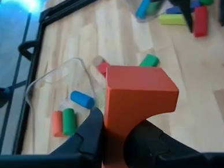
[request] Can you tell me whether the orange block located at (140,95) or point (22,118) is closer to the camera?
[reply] the orange block located at (140,95)
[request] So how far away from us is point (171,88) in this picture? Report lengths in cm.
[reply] about 8.3 cm
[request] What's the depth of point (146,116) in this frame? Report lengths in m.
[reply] about 0.084 m
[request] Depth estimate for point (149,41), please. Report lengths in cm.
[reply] about 48.2 cm
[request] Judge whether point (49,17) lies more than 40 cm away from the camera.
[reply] yes
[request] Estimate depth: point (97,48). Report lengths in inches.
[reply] about 21.9 in
